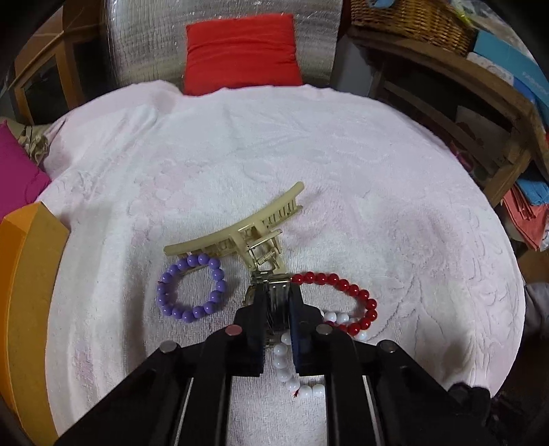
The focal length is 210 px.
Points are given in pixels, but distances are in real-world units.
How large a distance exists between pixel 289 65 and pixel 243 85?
0.613 ft

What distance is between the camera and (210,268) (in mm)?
162

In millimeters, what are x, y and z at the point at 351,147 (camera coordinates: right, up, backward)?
(114, 132, -280)

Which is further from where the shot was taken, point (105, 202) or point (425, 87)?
point (425, 87)

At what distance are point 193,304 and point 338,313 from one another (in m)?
0.109

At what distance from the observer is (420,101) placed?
1.813 feet

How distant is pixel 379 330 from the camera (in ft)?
0.448

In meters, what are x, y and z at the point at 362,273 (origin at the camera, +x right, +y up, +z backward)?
(0.074, -0.032, -0.164)

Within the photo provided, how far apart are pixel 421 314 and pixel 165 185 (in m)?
0.291

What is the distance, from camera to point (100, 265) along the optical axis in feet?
0.517

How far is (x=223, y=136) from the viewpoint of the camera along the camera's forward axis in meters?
0.281

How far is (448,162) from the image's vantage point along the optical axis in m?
0.311

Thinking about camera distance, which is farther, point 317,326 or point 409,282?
point 409,282

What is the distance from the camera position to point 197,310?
0.137m

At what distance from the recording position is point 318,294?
15.3cm

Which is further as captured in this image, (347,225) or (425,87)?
(425,87)

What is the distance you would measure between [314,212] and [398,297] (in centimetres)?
11.1

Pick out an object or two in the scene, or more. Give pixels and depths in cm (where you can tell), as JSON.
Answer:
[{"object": "wicker basket", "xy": [412, 20]}, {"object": "red bead bracelet", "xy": [353, 301]}, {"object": "pale pink towel", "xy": [343, 171], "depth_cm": 24.1}, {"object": "purple bead bracelet", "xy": [192, 285]}, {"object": "white bead bracelet", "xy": [292, 370]}, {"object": "red cushion", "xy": [240, 55]}]
